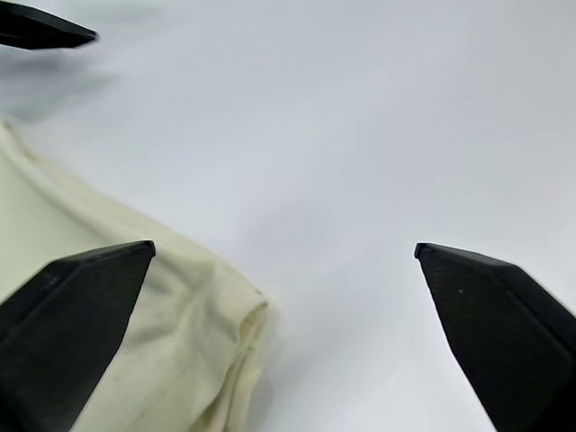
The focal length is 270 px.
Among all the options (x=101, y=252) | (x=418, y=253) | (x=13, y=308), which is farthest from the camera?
(x=418, y=253)

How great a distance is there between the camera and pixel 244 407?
107mm

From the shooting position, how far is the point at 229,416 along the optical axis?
10.6cm

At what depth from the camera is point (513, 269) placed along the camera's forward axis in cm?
6.4

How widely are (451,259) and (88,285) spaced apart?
9.8 centimetres

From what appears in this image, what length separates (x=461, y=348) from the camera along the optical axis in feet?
0.25

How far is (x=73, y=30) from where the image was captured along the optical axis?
179 millimetres

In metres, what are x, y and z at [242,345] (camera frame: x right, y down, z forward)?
(-0.019, 0.048, 0.115)

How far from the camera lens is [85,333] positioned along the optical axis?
0.07m

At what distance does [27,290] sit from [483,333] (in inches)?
4.13

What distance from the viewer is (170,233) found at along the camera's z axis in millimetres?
140

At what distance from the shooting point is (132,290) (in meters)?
0.09

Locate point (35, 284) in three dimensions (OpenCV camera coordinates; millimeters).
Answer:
(-56, 12, 60)

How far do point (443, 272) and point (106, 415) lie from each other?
132mm

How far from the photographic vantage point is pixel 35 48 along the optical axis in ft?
0.59

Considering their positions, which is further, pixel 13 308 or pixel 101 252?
pixel 101 252

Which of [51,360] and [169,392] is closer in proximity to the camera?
[51,360]

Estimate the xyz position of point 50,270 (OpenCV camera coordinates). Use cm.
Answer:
(-5.5, 0.9, 6.4)

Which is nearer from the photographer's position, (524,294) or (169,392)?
(524,294)

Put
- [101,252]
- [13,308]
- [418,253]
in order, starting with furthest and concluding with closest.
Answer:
[418,253] > [101,252] > [13,308]

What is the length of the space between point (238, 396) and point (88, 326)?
0.07 m

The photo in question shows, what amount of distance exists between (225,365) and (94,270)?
0.07 m

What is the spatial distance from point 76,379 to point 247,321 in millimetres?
63
